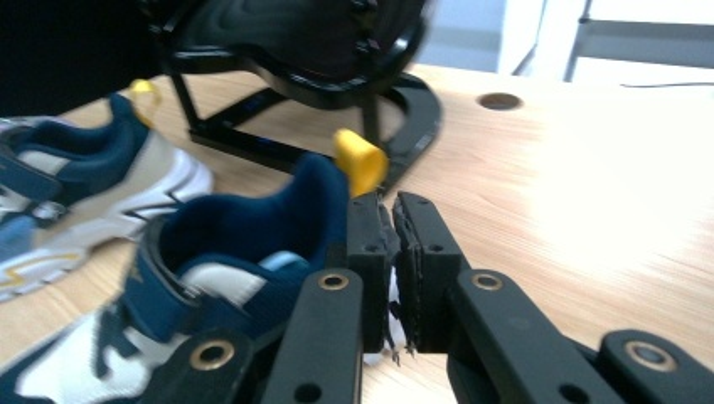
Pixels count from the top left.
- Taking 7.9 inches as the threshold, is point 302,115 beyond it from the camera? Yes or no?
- yes
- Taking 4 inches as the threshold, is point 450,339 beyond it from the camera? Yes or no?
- no
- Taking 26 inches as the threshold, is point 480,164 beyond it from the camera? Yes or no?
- no
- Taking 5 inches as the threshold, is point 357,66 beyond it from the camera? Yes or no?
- yes
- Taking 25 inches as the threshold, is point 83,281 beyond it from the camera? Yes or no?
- no
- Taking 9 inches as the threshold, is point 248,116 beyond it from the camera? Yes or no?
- yes
